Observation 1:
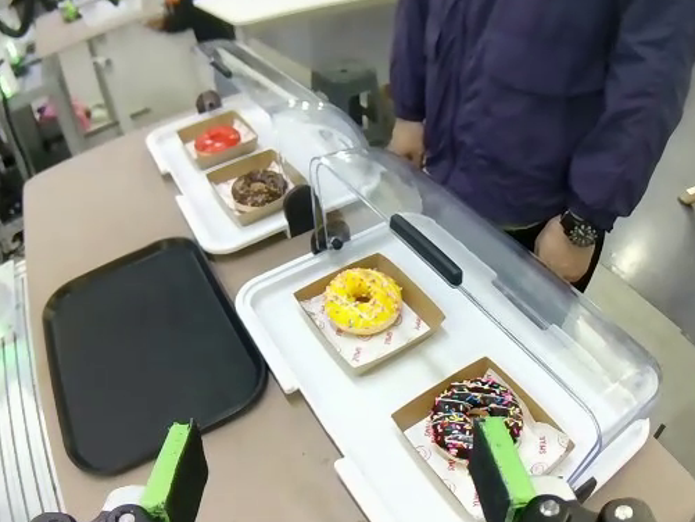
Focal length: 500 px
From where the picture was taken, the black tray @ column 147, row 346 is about 61 centimetres away.
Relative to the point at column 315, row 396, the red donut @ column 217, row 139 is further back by 38 centimetres.
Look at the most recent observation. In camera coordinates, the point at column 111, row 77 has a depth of 212 centimetres.
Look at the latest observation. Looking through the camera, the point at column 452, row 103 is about 70 centimetres away.
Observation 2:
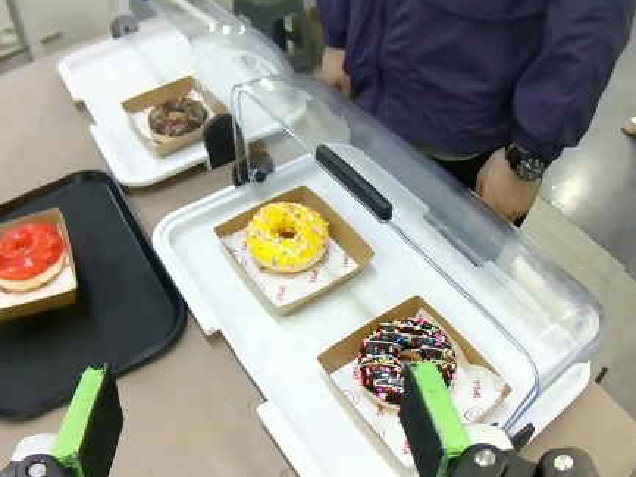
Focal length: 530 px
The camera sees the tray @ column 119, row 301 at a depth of 58 centimetres.
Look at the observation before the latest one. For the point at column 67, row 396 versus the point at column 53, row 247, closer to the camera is the point at column 67, row 396.
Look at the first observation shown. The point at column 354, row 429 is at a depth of 50 centimetres.
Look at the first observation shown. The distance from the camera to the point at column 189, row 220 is 76 centimetres.
